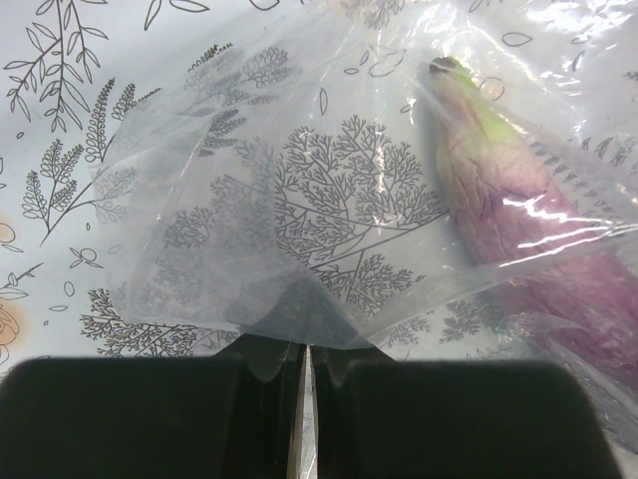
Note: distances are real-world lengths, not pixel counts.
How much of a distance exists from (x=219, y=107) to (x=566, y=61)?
0.102 m

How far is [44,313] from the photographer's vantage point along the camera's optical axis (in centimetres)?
15.9

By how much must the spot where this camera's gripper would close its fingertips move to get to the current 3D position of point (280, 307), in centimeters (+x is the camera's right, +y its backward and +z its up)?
(-0.7, 3.7, -0.1)

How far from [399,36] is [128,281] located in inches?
5.00

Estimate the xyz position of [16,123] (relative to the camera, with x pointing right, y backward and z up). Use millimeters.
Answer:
(-92, -121, 38)

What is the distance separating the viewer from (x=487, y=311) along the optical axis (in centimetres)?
15.5

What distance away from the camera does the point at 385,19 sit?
0.348ft

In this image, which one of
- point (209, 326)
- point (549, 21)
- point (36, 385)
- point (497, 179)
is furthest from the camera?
point (209, 326)

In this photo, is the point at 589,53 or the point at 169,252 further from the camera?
the point at 169,252

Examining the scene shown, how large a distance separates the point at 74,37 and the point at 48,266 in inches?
3.32

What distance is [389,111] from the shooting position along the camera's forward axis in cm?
11.8

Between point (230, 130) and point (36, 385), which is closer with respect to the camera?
point (36, 385)

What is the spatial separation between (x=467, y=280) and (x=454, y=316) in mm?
18

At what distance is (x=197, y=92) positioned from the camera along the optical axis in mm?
116

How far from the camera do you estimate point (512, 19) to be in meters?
0.105

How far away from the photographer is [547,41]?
0.108 meters

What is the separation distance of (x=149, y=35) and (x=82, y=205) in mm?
62

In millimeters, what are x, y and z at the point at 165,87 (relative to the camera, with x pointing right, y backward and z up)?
(-43, -115, 46)

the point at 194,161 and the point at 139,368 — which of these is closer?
the point at 139,368

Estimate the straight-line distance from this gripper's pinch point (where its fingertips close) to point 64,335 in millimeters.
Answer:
107

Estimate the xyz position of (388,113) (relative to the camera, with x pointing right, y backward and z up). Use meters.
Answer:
(0.023, -0.118, 0.039)

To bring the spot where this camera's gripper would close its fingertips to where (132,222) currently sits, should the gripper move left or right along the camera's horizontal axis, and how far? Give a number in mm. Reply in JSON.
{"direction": "left", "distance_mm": 62}

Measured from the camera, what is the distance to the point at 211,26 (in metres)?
0.107

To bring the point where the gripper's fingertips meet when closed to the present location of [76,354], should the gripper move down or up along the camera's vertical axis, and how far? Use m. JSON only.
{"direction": "down", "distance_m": 0.031}

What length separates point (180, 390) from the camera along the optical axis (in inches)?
1.26

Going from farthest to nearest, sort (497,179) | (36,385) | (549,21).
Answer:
(497,179) → (549,21) → (36,385)

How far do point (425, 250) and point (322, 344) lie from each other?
0.231 ft
